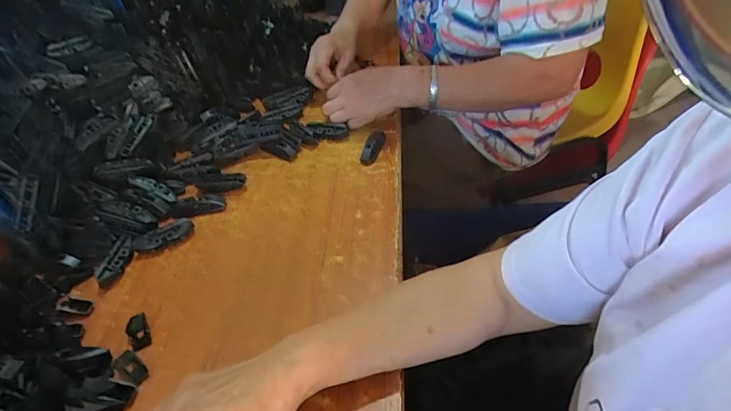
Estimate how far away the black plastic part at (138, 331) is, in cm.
42.3
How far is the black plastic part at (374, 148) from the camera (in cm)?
60.7
